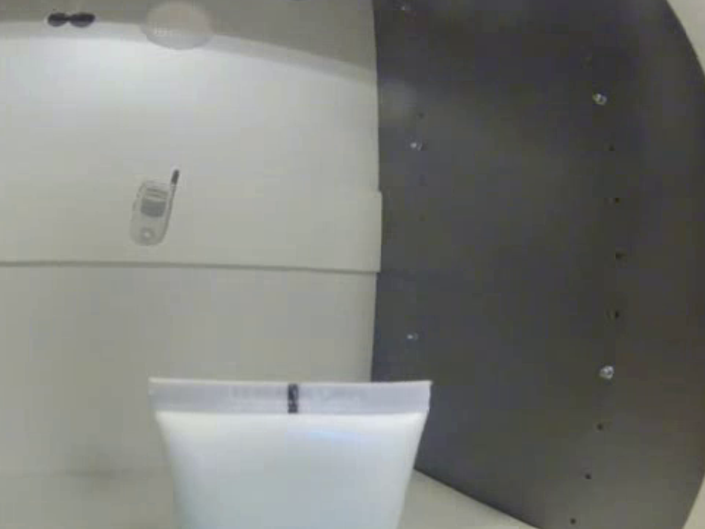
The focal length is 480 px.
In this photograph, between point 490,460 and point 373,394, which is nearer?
point 373,394

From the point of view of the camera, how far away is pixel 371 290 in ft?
1.354

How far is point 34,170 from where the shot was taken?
270mm

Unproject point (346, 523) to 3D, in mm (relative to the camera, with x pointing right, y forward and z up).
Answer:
(0, 73, -53)

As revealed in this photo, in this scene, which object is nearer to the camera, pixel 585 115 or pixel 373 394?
pixel 373 394

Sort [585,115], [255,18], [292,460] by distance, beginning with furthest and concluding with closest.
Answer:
[255,18], [585,115], [292,460]

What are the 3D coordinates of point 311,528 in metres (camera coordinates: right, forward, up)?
(-0.006, 0.071, -0.053)

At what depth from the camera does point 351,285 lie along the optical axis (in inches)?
15.81

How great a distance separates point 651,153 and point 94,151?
1.160 feet

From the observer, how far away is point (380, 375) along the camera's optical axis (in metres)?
0.399

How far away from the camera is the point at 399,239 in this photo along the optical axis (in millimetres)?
393

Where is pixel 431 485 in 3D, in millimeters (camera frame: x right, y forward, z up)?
(65, 314, -185)

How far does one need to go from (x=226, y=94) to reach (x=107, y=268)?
186mm

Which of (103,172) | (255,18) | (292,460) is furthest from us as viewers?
(255,18)

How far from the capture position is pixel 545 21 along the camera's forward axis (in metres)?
0.258

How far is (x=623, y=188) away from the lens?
8.86 inches

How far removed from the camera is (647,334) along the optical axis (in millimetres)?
208

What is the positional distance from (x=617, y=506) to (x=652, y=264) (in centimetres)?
14.8

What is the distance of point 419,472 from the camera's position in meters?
0.342

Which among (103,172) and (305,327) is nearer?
(103,172)

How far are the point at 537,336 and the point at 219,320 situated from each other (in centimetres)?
22.5

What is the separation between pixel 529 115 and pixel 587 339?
16.2 cm
